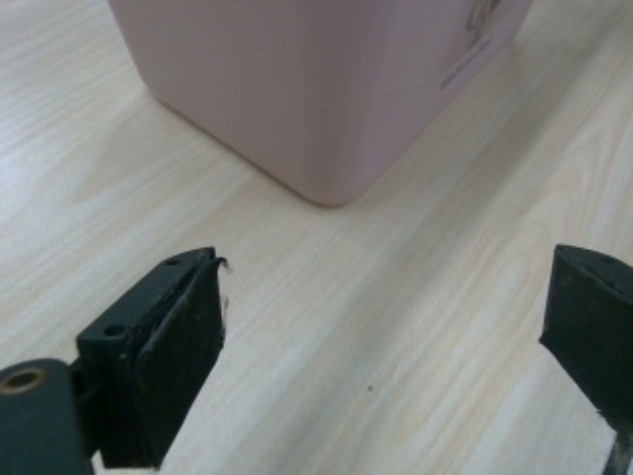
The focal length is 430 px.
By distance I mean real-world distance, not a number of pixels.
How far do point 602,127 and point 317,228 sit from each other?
179 mm

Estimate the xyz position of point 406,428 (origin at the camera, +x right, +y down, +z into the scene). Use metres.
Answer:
(0.031, 0.066, 0.146)

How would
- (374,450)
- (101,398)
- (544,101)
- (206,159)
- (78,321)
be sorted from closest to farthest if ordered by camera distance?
(101,398) < (374,450) < (78,321) < (206,159) < (544,101)

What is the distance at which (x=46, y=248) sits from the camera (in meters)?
0.190

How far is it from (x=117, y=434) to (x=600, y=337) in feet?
0.275

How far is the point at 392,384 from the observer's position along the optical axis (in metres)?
0.154

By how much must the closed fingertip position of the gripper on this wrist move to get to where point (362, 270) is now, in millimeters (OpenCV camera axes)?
(1, 7, 70)

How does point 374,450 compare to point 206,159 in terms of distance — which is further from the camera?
point 206,159

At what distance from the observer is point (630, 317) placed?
0.221 feet

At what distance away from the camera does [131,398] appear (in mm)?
66

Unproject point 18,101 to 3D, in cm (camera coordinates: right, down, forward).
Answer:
(-15.9, -7.3, 24.0)

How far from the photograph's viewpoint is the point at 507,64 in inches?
10.37

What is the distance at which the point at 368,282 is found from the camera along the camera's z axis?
0.178 metres

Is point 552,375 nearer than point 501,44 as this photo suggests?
Yes

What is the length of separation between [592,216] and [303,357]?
6.08 inches

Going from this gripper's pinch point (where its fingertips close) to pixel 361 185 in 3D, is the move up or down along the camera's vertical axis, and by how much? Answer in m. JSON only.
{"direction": "up", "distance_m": 0.030}

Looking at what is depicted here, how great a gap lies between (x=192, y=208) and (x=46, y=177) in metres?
0.073

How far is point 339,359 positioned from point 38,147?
0.600ft

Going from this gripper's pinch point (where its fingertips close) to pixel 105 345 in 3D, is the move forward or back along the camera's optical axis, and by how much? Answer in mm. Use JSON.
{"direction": "back", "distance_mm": 47}

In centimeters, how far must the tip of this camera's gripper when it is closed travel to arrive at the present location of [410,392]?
6.7

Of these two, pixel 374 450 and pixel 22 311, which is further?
pixel 22 311

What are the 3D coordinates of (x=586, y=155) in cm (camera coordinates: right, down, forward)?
(14.7, -4.5, 22.2)

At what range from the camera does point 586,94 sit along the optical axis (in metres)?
0.250

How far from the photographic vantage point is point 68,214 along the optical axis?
7.86 inches

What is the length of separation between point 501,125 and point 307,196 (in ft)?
0.397

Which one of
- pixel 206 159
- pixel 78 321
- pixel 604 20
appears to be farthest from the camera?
pixel 604 20

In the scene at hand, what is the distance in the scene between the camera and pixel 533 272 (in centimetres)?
18.1
